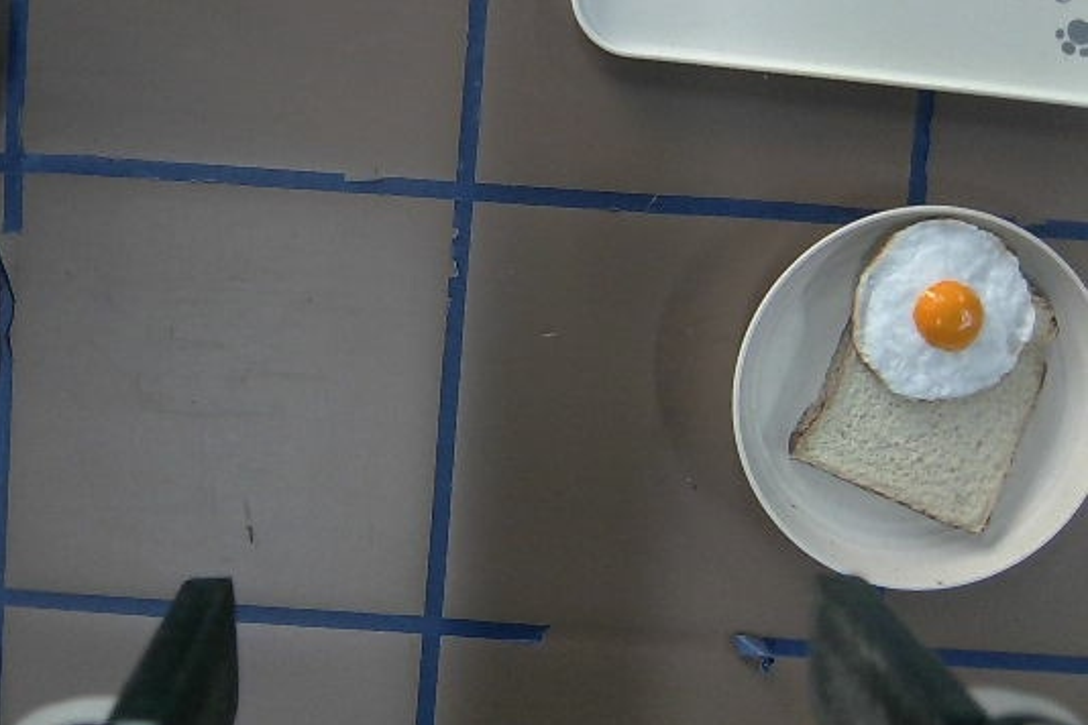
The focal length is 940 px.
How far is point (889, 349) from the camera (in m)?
0.478
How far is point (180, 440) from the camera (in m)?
0.514
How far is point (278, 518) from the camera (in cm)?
51.6
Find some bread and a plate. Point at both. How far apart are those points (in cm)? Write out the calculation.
Bread: pixel (936, 457), depth ≈ 49.1 cm
Plate: pixel (854, 532), depth ≈ 50.3 cm
Difference in the image plane ≈ 5.7 cm
Depth difference = 50.3 - 49.1 = 1.2 cm
Distance = √(difference in the image plane² + depth difference²) = √(5.7² + 1.2²) = 5.8 cm
